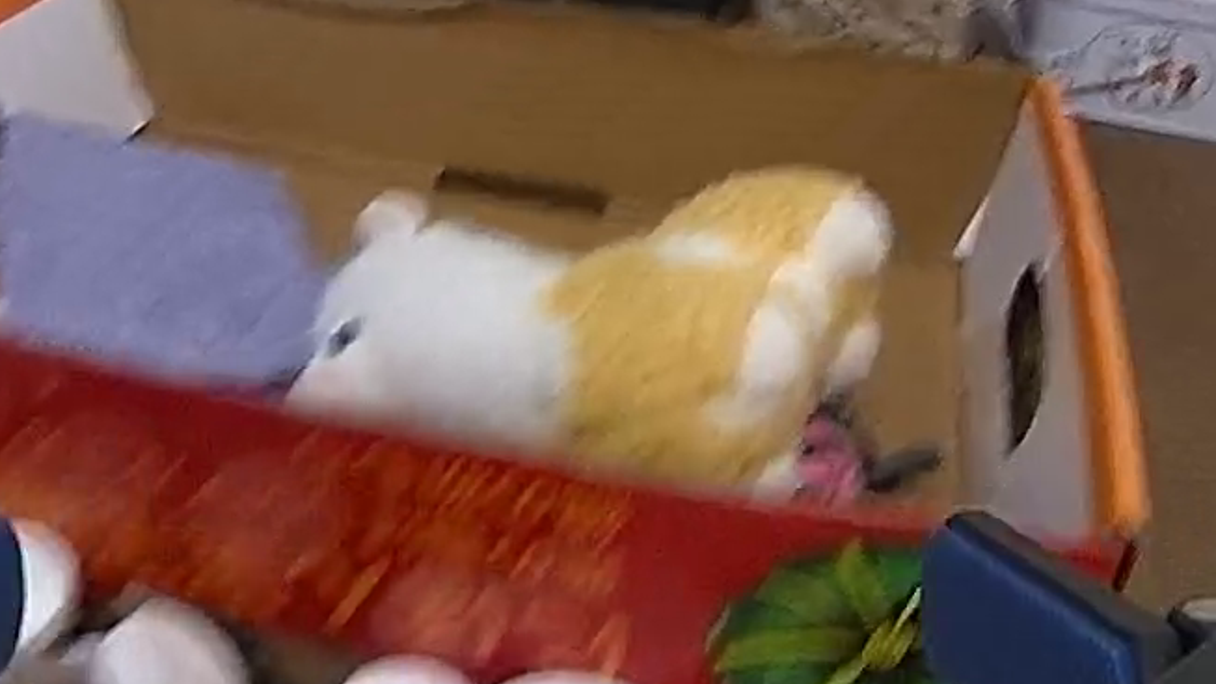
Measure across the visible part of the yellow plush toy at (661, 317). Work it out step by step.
Physical size ≈ 12.8 cm
Edge pixels: (332, 279), (876, 343)
Size in pixels = √((876 - 332)² + (343 - 279)²) = 548 px
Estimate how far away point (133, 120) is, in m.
0.499
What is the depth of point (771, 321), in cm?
27.4
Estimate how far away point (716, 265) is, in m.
0.287
